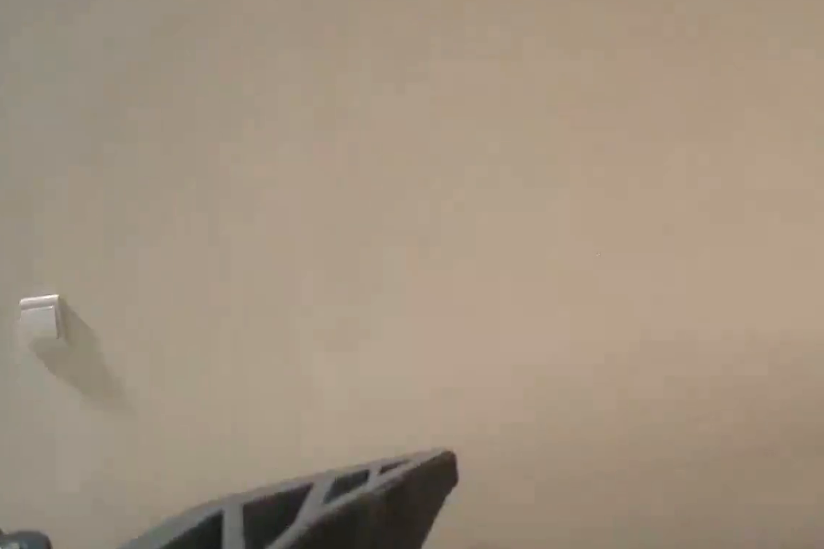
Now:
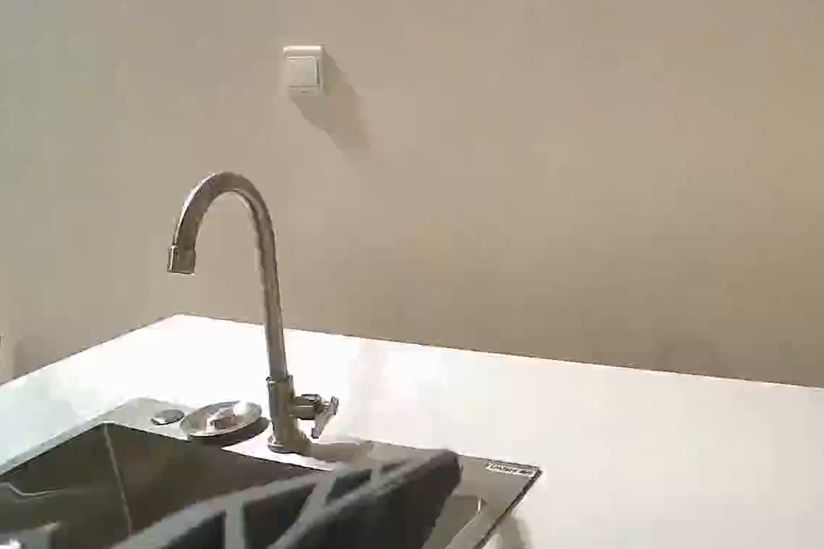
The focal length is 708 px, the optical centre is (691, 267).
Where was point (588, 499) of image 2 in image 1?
out of view
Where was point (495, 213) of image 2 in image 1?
[262, 447]
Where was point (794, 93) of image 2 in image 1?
[553, 279]
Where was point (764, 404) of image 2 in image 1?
out of view
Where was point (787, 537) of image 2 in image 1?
out of view
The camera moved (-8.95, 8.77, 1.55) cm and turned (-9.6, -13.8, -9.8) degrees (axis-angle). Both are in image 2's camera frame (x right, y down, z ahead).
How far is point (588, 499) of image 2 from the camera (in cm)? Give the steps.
Same point in image 1: out of view, so can't triangulate
Depth by eye ≈ 63.7 cm
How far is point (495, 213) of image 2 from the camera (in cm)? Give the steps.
Same point in image 1: (262, 447)
Lens distortion: too large to triangulate
Depth by eye ≈ 118.8 cm
